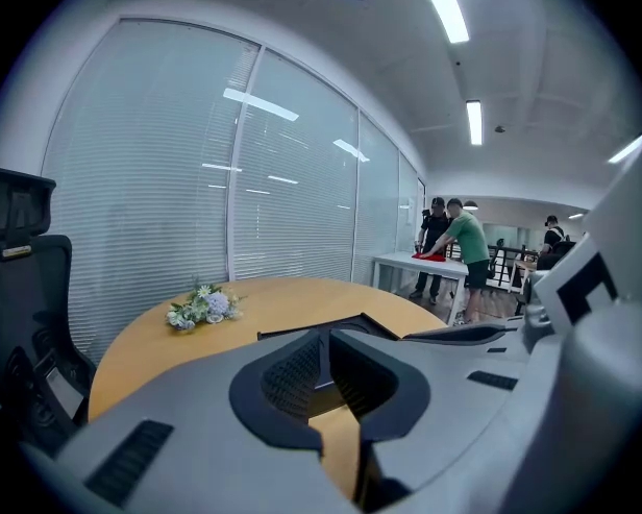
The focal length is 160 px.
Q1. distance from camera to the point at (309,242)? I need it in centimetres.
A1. 116.2 centimetres

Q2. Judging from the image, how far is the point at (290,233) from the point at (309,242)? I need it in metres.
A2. 0.178 metres

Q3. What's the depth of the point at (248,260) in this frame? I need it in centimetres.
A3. 87.3 centimetres

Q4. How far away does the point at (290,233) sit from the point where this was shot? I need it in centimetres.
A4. 103.9 centimetres

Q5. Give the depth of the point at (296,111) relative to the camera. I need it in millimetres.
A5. 892 millimetres

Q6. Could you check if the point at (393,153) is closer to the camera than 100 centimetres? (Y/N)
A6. N

